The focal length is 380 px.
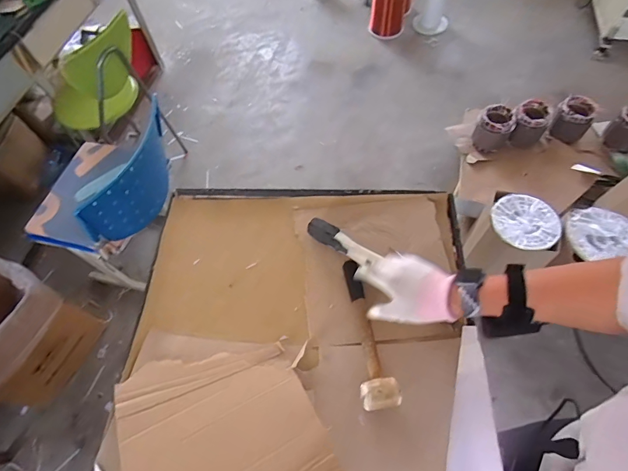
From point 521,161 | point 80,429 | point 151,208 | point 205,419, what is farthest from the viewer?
point 521,161

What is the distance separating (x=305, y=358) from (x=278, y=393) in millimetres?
73

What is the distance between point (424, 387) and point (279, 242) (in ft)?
1.232

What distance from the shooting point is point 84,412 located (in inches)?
54.11

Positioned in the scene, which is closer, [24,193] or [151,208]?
[151,208]

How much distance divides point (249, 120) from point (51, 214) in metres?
1.136

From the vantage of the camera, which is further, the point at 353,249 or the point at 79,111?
the point at 79,111

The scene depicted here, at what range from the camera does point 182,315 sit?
0.696m

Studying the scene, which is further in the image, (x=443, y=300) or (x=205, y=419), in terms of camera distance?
(x=205, y=419)

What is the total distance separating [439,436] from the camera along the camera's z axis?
59.5 centimetres

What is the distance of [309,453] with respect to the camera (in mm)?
572

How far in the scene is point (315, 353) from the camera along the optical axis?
660 millimetres

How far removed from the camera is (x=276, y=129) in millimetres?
2035

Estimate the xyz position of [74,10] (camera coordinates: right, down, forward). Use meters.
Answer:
(-1.077, -1.014, 1.677)

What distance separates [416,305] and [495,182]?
140.4 cm

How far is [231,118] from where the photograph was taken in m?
2.063

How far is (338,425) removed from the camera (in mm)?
600

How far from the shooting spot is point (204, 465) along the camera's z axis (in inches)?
22.00

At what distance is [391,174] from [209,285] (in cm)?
145.4

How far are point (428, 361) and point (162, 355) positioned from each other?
461 mm

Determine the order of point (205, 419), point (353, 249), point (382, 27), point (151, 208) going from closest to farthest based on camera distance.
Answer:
point (205, 419), point (353, 249), point (151, 208), point (382, 27)

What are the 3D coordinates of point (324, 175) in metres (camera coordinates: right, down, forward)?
(0.054, -0.314, 1.975)

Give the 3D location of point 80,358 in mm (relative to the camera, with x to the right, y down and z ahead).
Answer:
(-899, 474, 1427)
